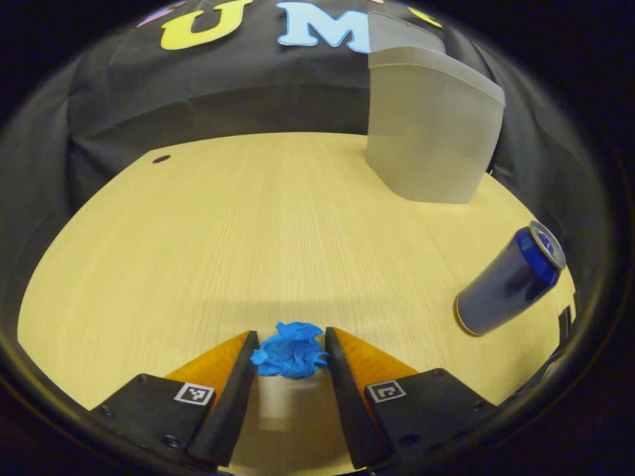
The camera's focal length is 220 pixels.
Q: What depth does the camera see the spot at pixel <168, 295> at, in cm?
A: 15.2 cm
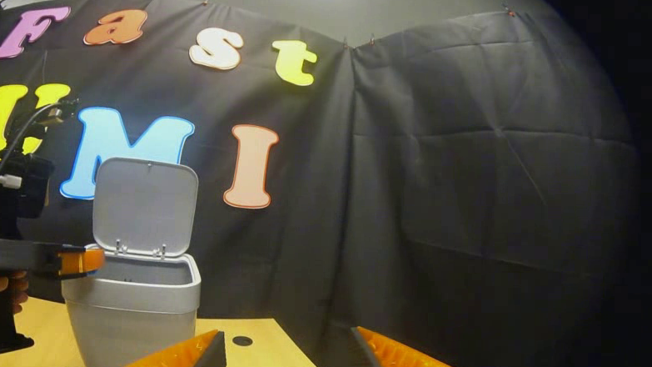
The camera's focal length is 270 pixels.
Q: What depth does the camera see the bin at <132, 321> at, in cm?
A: 22.2 cm
